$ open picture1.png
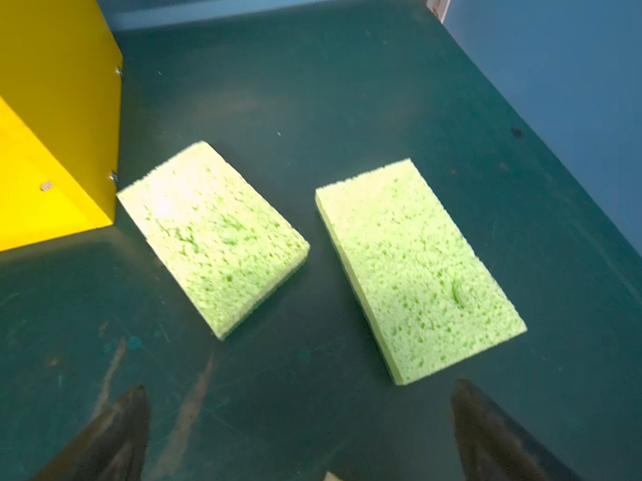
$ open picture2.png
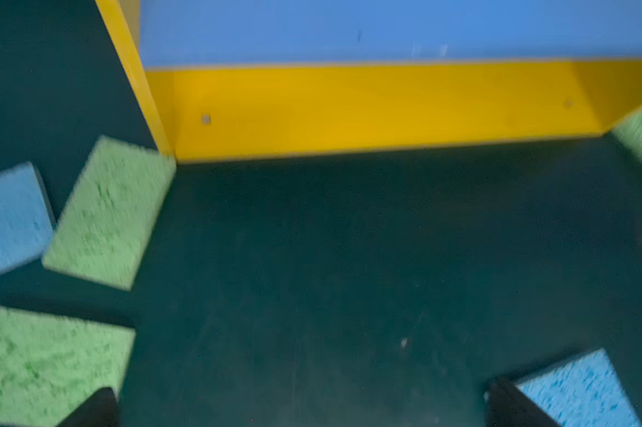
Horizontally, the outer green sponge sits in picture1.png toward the right.
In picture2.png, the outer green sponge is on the left.
